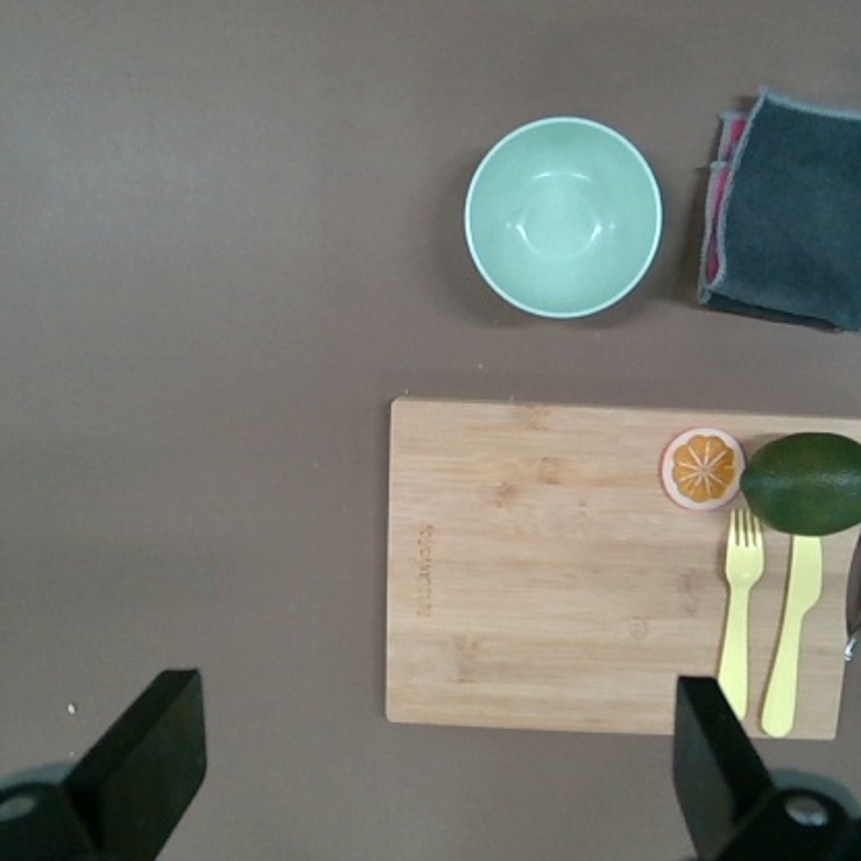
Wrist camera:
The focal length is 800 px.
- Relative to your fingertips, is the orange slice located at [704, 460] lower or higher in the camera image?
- higher
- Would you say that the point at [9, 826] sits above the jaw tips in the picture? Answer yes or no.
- no
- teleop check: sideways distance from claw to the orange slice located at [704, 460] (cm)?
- right by 15.5 cm
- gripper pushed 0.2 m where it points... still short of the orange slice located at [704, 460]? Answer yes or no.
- yes
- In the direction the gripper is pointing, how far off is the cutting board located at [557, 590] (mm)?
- about 393 mm
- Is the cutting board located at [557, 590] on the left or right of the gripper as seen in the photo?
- right
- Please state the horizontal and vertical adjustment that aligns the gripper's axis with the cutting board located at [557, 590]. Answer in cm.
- right by 5.6 cm / down by 12.0 cm
